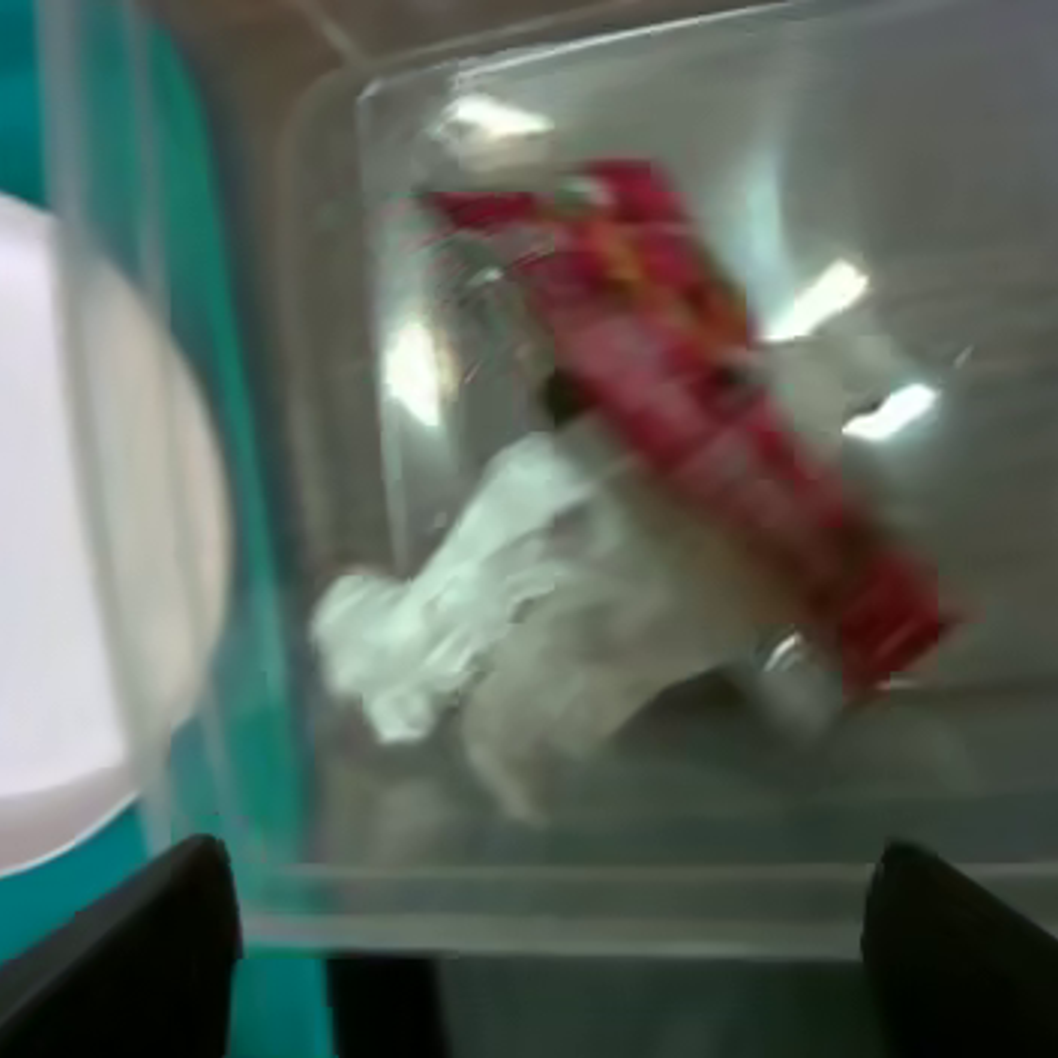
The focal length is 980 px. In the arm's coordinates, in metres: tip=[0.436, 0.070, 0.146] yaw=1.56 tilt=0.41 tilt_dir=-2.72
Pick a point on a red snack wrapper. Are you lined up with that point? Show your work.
Red snack wrapper: at (705, 406)
Where the gripper would land: (631, 694)
Offset right in the image ≈ 0.013 m
Offset up in the image ≈ 0.053 m
Image right, in the arm's axes = (cos(yaw), sin(yaw)) = (cos(1.56), sin(1.56)) = (0.011, 1.000)
Image up, in the arm's axes = (-sin(yaw), cos(yaw)) = (-1.000, 0.011)
Move = offset right · image right + offset up · image up = 0.013 · (0.011, 1.000) + 0.053 · (-1.000, 0.011) = (-0.053, 0.014) m
Target = tip + move = (0.436, 0.070) + (-0.053, 0.014) = (0.383, 0.084) m
Length of the move = √((-0.053)² + 0.014²) = 0.055 m
Lined up (within 0.02 m)? 0.055 ≥ 0.02, so no
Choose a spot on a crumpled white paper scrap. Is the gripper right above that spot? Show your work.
Crumpled white paper scrap: at (499, 642)
Where the gripper would land: (631, 694)
Offset right in the image ≈ -0.026 m
Offset up in the image ≈ 0.009 m
Image right, in the arm's axes = (cos(yaw), sin(yaw)) = (cos(1.56), sin(1.56)) = (0.011, 1.000)
Image up, in the arm's axes = (-sin(yaw), cos(yaw)) = (-1.000, 0.011)
Move = offset right · image right + offset up · image up = -0.026 · (0.011, 1.000) + 0.009 · (-1.000, 0.011) = (-0.009, -0.026) m
Target = tip + move = (0.436, 0.070) + (-0.009, -0.026) = (0.427, 0.044) m
Length of the move = √((-0.009)² + (-0.026)²) = 0.028 m
Lined up (within 0.02 m)? 0.028 ≥ 0.02, so no
